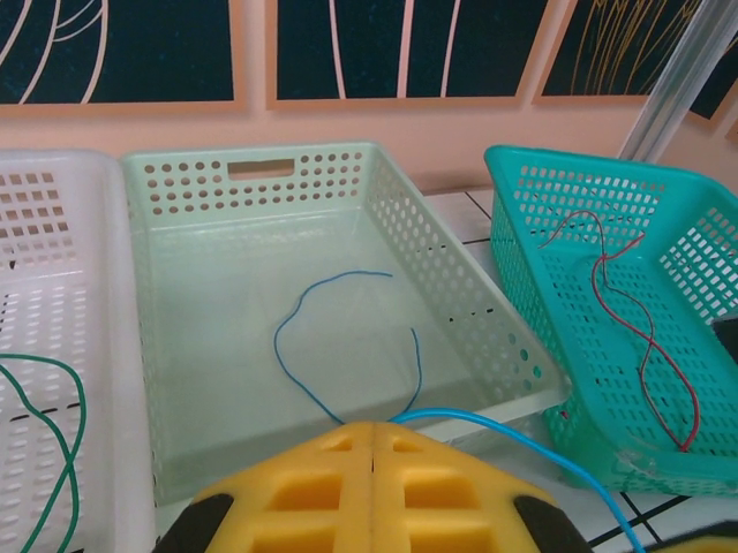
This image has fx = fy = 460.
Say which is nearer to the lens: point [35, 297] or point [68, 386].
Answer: point [68, 386]
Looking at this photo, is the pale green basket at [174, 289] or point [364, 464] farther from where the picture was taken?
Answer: pale green basket at [174, 289]
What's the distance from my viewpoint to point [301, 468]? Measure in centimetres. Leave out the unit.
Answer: 7.2
